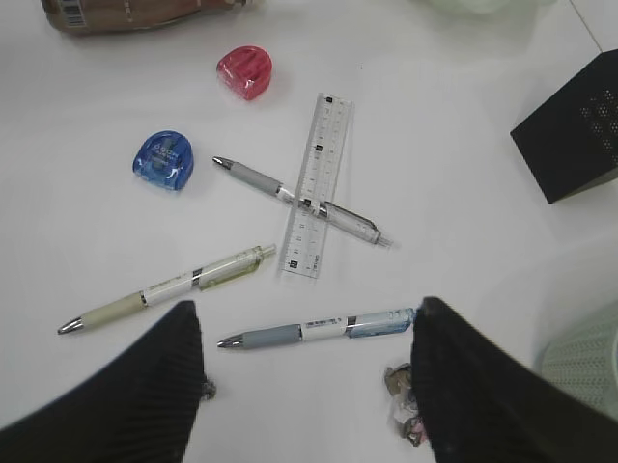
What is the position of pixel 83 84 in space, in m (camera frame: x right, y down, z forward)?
(-0.177, -0.100, 0.371)

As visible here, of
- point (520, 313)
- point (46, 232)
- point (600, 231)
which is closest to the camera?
point (46, 232)

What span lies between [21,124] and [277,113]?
0.623ft

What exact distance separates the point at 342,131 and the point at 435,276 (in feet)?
0.451

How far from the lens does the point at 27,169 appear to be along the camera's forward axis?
0.341m

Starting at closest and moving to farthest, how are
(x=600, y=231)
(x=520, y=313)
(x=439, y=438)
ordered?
(x=439, y=438)
(x=520, y=313)
(x=600, y=231)

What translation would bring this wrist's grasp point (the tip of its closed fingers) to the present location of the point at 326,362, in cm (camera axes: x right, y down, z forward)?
(1.2, 7.7, 20.6)

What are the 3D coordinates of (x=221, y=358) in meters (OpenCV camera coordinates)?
(-0.060, 0.097, 0.317)

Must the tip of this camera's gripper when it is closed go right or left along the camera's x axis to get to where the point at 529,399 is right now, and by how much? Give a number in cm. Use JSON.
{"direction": "right", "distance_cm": 3.5}

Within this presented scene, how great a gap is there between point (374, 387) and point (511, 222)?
0.175 metres

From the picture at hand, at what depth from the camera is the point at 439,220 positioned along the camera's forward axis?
0.377m

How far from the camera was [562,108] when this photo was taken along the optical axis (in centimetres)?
35.6

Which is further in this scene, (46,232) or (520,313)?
(520,313)

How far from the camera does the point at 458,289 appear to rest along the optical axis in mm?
361

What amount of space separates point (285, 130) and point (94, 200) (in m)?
0.152

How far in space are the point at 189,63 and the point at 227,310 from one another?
0.205 m

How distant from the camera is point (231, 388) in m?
0.312

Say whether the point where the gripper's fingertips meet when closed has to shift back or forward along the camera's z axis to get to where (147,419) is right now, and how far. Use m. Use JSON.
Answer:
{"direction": "back", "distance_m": 0.040}

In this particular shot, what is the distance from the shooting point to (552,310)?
1.205 ft

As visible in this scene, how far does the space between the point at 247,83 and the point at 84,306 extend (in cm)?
19.9

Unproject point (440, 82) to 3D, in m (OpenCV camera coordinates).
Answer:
(0.115, -0.117, 0.423)

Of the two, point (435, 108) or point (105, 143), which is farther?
point (435, 108)

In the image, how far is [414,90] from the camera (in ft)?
1.367

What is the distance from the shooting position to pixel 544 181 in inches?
15.57

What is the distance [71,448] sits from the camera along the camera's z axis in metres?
0.062

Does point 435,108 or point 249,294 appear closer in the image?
point 249,294

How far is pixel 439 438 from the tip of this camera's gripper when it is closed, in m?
0.041
